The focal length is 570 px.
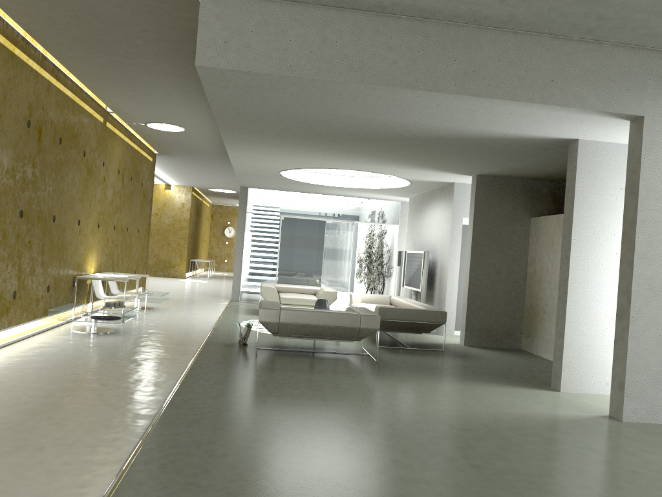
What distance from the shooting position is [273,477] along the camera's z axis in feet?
10.5

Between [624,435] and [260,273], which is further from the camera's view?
[260,273]

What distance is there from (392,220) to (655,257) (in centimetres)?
907

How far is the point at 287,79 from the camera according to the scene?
480cm

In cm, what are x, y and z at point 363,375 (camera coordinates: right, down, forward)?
(34, 136, 615)

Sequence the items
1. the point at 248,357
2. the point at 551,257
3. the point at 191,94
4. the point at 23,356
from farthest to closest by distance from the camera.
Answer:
1. the point at 551,257
2. the point at 191,94
3. the point at 248,357
4. the point at 23,356

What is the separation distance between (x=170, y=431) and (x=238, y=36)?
3.07 metres

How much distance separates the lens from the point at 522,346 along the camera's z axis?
9.09 m

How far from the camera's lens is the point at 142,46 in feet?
19.9

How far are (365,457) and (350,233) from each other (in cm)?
1035

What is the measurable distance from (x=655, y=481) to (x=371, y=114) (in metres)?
3.89

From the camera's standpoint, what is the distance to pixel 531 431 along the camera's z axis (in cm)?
452

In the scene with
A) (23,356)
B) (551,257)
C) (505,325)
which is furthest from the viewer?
(505,325)

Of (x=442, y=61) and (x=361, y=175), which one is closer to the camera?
(x=442, y=61)

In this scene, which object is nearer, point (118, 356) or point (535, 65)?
point (535, 65)

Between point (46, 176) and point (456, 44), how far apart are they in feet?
16.6

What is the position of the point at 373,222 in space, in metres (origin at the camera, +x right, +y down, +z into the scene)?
(1.03, -0.64, 13.96)

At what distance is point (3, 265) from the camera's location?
6012mm

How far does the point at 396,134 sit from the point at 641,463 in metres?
4.10

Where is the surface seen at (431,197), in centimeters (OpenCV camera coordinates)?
(200, -101, 1143)

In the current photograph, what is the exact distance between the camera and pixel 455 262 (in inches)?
397

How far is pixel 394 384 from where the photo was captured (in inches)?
229

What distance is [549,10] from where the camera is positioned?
14.7 feet
